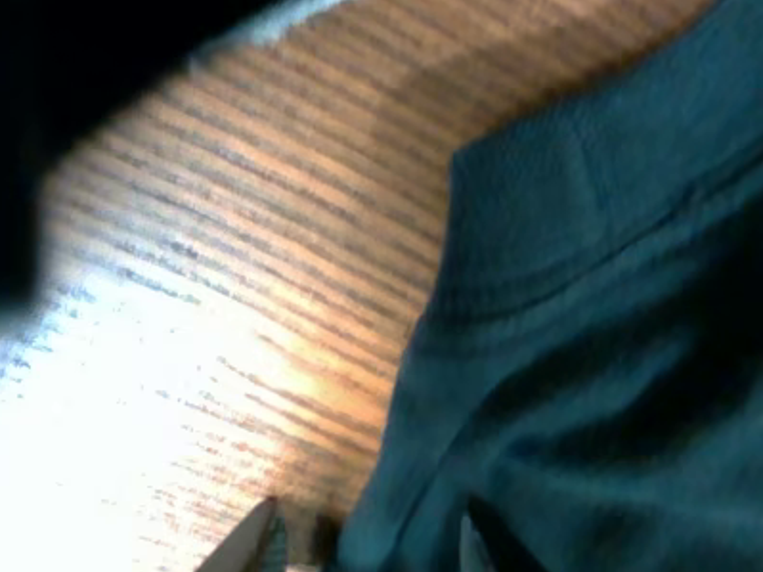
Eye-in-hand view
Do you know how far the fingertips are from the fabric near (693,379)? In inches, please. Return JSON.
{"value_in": 2.1}
